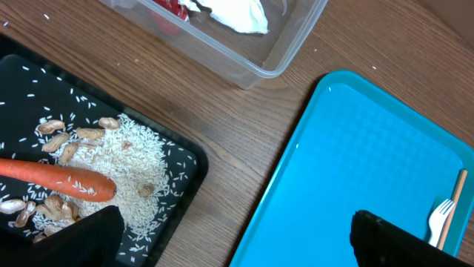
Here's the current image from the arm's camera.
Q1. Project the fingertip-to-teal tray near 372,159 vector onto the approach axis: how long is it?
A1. Looks like 229 millimeters.

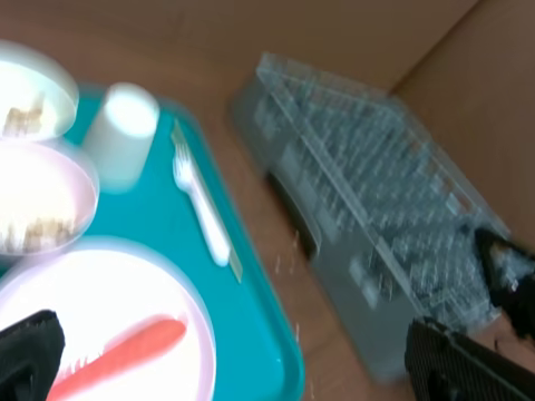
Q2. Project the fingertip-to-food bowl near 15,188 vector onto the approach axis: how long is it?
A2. Looks like 233 millimeters.

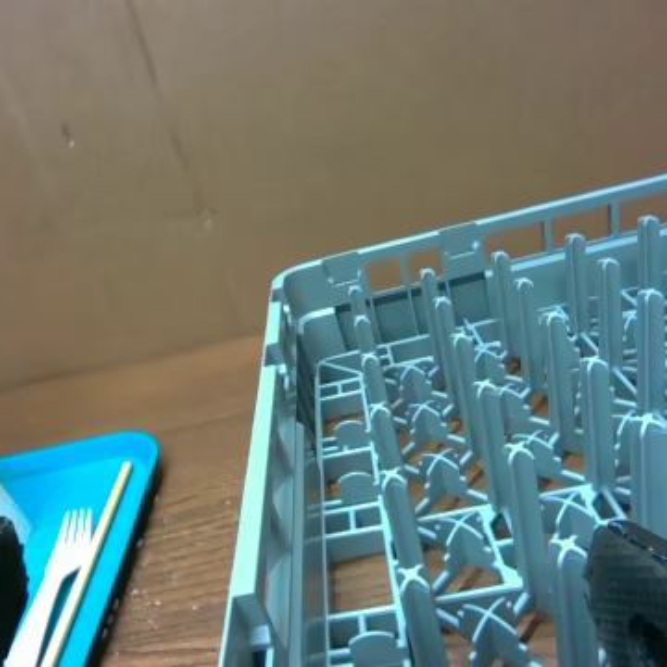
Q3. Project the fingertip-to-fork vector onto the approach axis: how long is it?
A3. Looks like 241 millimeters.

